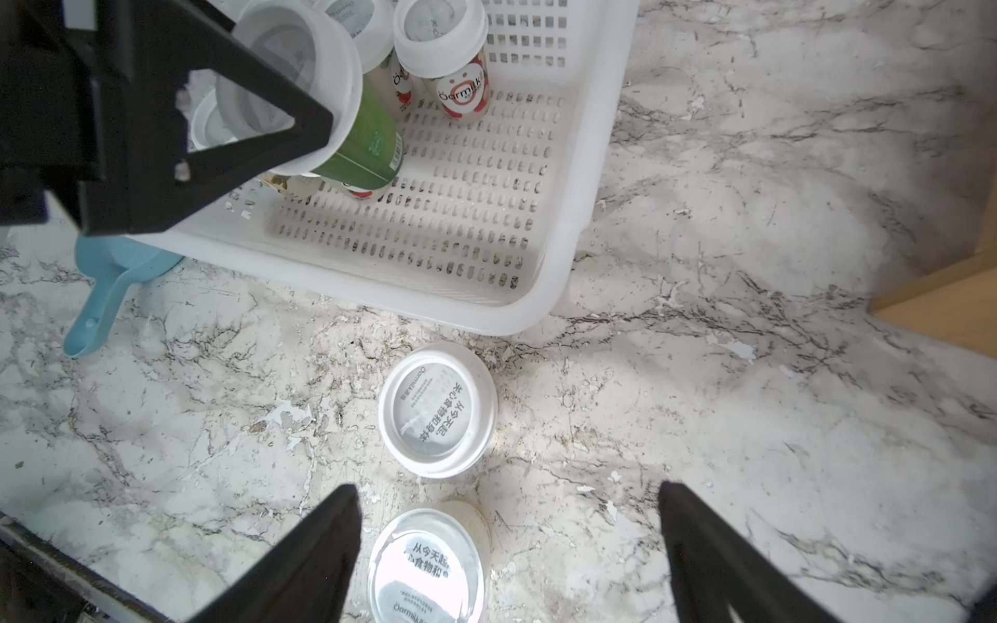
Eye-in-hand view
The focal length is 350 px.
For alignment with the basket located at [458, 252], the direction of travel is left.
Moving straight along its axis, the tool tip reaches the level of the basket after 22.5 cm.
